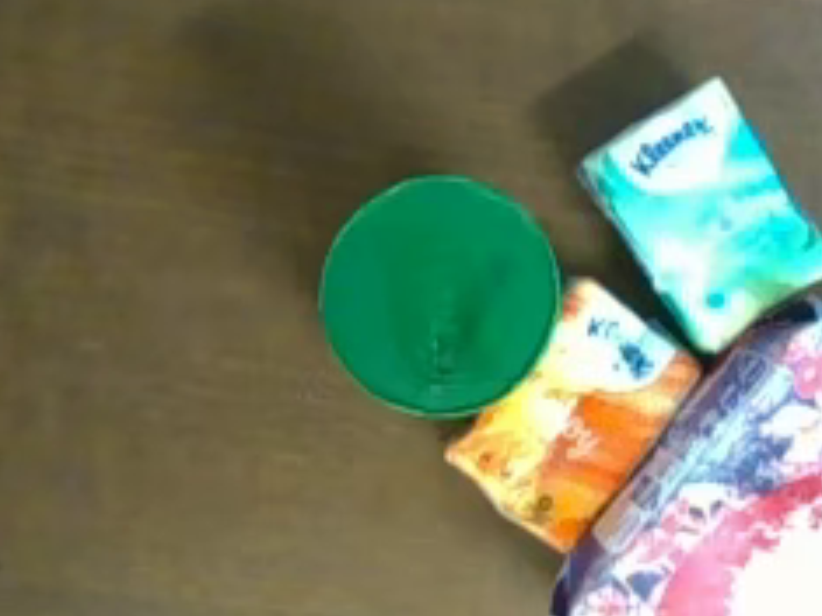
Is the green lid found to the left or right of the teal packet in this wrist-cam image?
Left
Hey, can you tell me if the green lid is narrower than 5 centimetres?
No
Down or up in the picture: which way must the teal packet go to end up at the green lid?
Down
Is the teal packet too wide to fit between the fingers when they open to 8.4 centimetres?
No
